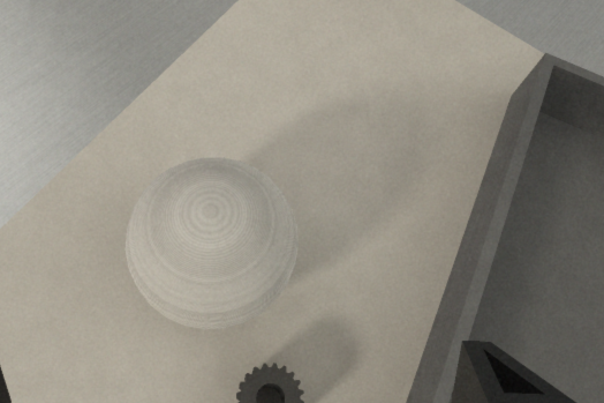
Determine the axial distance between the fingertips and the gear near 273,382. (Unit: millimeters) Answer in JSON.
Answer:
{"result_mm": 69}
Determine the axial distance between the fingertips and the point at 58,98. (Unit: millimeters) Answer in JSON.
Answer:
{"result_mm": 159}
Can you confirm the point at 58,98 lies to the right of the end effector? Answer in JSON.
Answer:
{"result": false}
